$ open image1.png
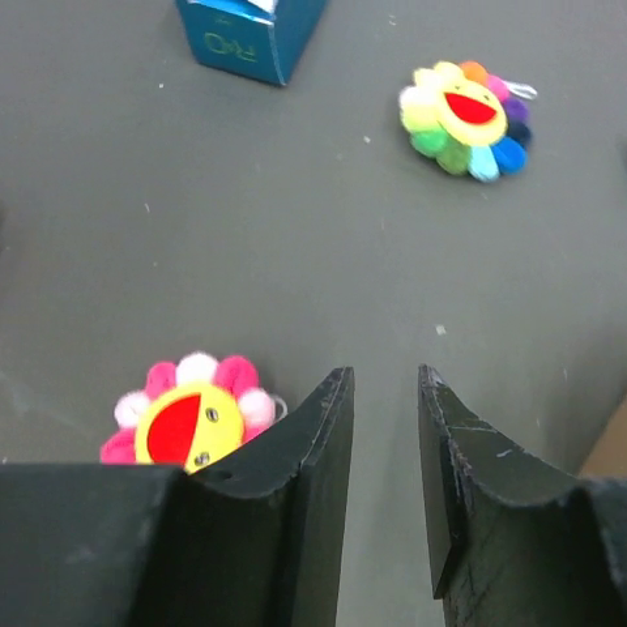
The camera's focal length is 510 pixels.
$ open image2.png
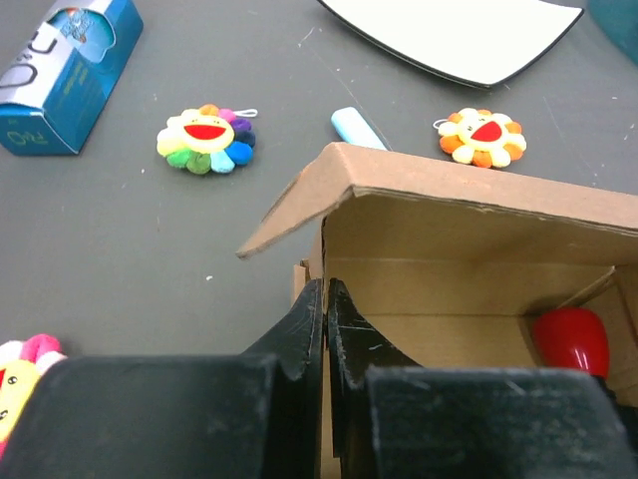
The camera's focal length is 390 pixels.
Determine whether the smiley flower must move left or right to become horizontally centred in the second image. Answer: Right.
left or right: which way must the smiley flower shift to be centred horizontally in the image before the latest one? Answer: Left.
